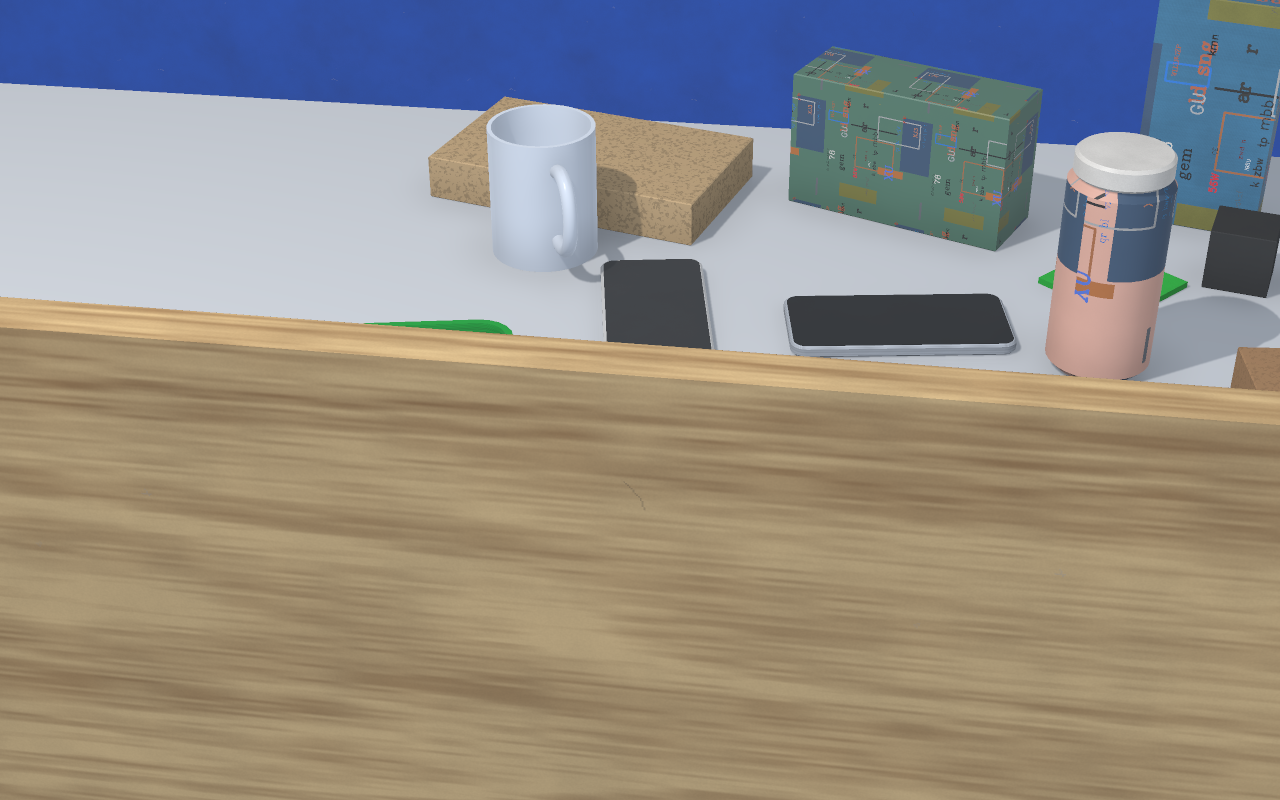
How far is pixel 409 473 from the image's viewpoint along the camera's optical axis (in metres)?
0.624

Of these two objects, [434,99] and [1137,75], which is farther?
[434,99]

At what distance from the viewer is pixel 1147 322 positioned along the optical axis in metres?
1.159

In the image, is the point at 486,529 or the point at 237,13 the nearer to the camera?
the point at 486,529

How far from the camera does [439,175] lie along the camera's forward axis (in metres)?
1.405

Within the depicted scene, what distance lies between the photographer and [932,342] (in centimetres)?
121.0

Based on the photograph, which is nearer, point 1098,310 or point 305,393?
point 305,393

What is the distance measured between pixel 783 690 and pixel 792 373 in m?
0.124

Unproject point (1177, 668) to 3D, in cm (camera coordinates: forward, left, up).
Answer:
(61.7, -17.9, -8.9)

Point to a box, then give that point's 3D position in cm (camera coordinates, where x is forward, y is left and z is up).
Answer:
(913, 146), at (133.0, -19.6, 18.2)

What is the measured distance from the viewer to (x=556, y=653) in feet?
2.150

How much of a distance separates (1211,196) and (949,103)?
0.211 meters

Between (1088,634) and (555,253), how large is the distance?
2.442 ft

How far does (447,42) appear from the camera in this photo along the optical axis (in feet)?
5.567

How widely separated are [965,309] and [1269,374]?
218 millimetres

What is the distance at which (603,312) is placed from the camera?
4.094ft

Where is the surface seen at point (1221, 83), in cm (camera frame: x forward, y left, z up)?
(130.4, -40.9, 22.3)

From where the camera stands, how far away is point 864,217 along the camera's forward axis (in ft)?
4.527

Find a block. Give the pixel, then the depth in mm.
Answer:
(1242, 251), 1264 mm
